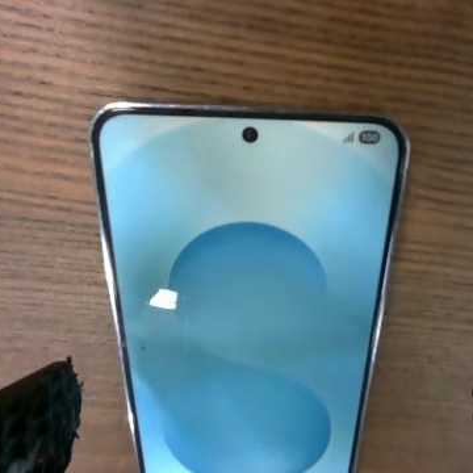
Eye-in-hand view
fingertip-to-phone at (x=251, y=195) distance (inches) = 2
